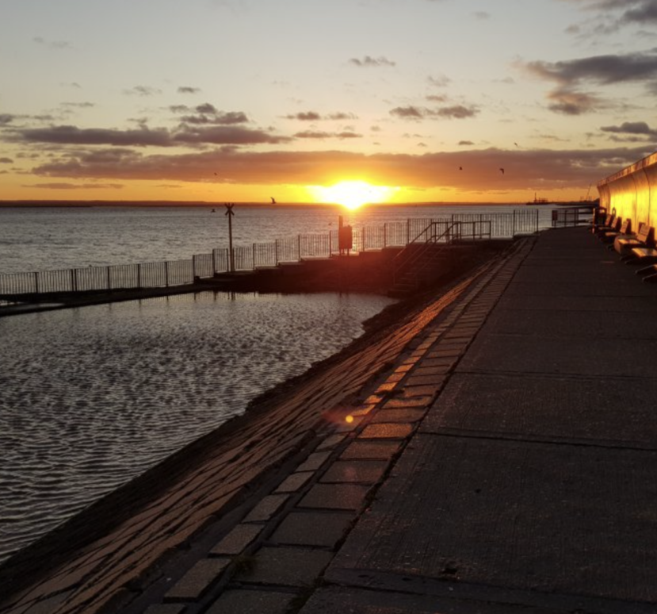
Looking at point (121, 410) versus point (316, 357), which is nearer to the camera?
point (121, 410)

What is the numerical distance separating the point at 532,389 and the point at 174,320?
62.7 ft

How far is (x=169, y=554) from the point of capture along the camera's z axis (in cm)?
384

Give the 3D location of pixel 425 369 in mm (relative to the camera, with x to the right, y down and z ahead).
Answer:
(1002, 644, 7640)

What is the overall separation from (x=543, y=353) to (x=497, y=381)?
151cm

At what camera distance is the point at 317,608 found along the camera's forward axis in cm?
306

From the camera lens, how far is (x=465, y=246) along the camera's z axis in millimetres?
35229

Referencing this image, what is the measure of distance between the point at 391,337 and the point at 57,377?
23.8 ft

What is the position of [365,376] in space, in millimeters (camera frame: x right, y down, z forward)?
(420, 782, 8303)

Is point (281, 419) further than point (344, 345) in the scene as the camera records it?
No

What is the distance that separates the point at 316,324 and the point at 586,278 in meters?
9.73

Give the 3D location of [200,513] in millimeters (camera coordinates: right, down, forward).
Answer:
(-816, 1311, 4683)

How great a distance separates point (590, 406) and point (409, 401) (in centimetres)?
147

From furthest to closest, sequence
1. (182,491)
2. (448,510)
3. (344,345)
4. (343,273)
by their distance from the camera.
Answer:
1. (343,273)
2. (344,345)
3. (182,491)
4. (448,510)

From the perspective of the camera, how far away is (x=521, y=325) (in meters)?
10.0

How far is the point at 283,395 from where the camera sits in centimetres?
1266

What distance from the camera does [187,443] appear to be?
34.4 ft

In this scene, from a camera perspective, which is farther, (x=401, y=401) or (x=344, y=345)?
(x=344, y=345)

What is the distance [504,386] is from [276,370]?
31.9 ft

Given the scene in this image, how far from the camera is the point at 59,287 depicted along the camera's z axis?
4881cm

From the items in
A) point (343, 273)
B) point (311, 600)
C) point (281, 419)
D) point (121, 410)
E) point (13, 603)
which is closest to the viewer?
point (311, 600)

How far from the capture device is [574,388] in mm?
6579

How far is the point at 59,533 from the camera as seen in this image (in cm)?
766
